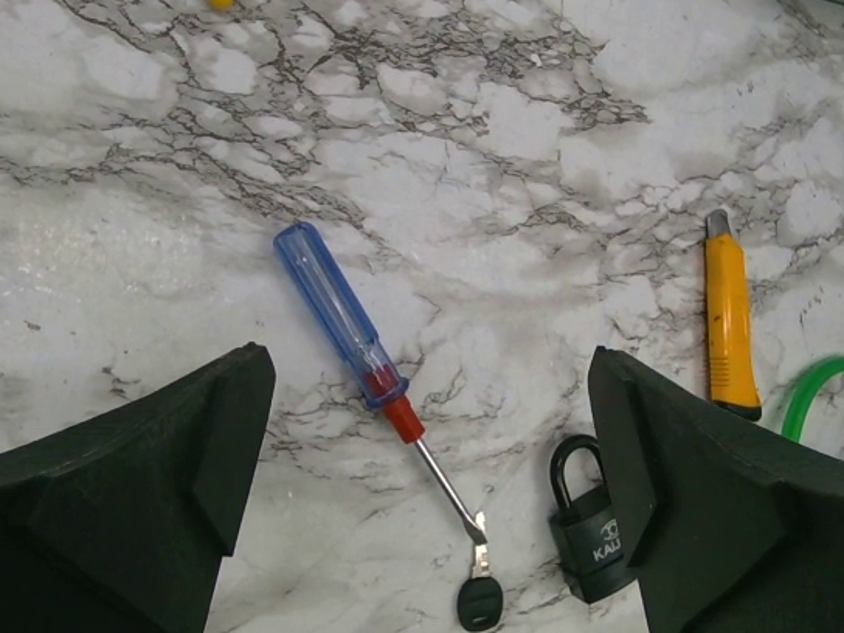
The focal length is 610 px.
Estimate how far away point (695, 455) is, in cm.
8.7
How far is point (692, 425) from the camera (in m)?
0.09
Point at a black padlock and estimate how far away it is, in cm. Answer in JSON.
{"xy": [584, 526], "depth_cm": 33.9}
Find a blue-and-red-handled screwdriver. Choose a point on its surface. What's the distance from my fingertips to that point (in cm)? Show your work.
Where the fingertips would meet: at (429, 364), depth ≈ 14.9 cm
Blue-and-red-handled screwdriver: at (301, 249), depth ≈ 27.9 cm
Forward = object depth − fingertip depth = 27.9 − 14.9 = 13.0 cm
Right of the fingertips ≈ -6.4 cm
Down from the fingertips ≈ -3.6 cm
Distance = √(forward² + right² + down²) = √(13.0² + (-6.4)² + (-3.6)²) = 14.9 cm
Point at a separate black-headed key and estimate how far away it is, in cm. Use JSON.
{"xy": [480, 596], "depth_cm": 33.1}
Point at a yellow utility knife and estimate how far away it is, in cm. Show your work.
Location: (728, 311)
Edges: (708, 318), (750, 313)
Apparent size = √((750 − 708)² + (318 − 313)²) = 42 px
Real size ≈ 2.8 cm
Depth = focal length × real size ÷ apparent size = 610 × 2.8 ÷ 42 = 40.7 cm
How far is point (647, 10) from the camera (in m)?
0.40
